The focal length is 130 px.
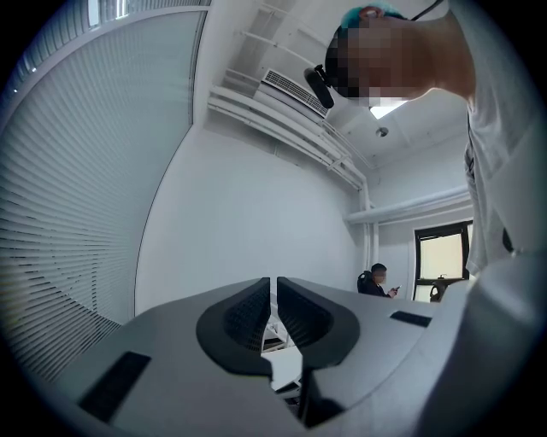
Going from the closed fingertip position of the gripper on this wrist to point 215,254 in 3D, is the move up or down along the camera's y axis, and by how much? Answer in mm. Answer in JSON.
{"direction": "down", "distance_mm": 326}

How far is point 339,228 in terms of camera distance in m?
2.164

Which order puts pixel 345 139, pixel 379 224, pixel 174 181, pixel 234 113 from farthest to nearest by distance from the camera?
pixel 379 224
pixel 345 139
pixel 234 113
pixel 174 181

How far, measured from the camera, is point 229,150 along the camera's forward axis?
150.5 centimetres

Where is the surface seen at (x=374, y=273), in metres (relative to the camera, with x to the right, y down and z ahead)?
(1.293, 0.725, 1.330)

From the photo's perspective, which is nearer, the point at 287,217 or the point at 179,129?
the point at 179,129

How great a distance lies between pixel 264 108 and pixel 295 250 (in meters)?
1.772

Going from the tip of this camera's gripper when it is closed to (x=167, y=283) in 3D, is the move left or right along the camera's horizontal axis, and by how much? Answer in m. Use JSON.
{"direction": "left", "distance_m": 0.971}

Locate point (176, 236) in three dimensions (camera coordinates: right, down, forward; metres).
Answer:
(-0.925, 0.187, 1.051)

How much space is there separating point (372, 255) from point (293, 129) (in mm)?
2331

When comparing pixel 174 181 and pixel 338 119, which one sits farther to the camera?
pixel 338 119

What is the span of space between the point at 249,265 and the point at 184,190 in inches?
41.60

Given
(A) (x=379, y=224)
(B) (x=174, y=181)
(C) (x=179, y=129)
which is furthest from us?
(A) (x=379, y=224)

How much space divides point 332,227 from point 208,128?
2.398m

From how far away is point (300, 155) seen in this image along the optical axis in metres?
2.075

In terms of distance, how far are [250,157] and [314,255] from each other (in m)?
1.634

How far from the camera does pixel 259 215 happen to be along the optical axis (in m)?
1.521

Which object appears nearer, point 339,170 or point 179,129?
point 179,129

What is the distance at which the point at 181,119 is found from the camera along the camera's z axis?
0.806 m

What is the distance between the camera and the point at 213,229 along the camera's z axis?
1247 mm

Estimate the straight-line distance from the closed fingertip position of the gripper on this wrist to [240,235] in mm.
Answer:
1320

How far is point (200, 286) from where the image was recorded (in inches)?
41.80

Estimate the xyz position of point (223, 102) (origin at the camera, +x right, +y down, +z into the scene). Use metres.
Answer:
(-0.580, -1.323, 1.140)

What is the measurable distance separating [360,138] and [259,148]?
182.7cm

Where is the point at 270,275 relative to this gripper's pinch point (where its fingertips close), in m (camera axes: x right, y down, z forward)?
(-0.047, 0.628, 1.323)

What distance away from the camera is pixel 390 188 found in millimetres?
1809

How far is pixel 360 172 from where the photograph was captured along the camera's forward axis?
194.9cm
